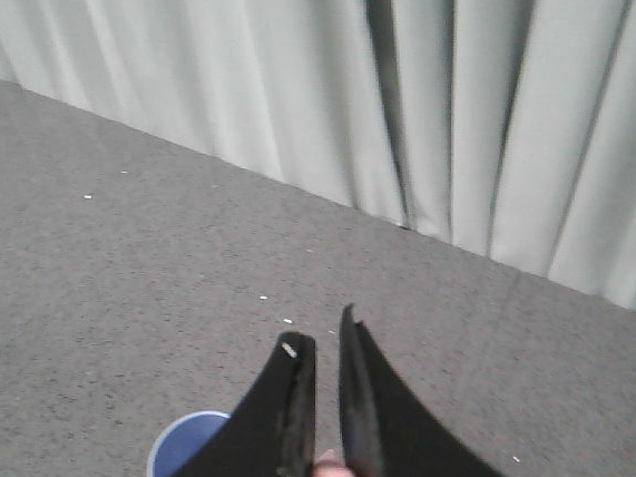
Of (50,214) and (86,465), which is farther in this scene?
(50,214)

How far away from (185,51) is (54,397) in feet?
1.53

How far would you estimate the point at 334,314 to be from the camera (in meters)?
0.65

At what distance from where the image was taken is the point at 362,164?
0.71 meters

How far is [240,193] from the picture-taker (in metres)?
0.81

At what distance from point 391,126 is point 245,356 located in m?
0.31

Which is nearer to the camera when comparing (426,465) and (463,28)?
(426,465)

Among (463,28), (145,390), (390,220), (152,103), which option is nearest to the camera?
(463,28)

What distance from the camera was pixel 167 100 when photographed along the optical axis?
843mm

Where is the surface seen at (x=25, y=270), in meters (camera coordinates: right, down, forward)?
(-0.376, 0.040, 0.710)

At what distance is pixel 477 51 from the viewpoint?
532mm

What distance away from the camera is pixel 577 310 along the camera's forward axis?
2.102 ft

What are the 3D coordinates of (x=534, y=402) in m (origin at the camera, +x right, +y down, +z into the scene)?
(0.216, 0.164, 0.559)

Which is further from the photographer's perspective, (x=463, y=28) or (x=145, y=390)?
(x=145, y=390)

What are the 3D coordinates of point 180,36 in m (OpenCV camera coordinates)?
(-0.185, -0.273, 0.736)

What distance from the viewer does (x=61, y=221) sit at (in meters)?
0.78

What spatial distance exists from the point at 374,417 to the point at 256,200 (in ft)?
2.40

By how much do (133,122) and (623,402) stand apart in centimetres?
80.9

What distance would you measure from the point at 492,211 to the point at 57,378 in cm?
52.3

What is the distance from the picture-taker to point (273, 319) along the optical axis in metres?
0.64

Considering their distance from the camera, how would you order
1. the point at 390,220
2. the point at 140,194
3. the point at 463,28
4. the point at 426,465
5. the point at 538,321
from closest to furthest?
the point at 426,465
the point at 463,28
the point at 538,321
the point at 390,220
the point at 140,194

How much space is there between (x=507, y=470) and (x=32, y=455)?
0.44 meters

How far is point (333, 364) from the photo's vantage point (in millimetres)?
596
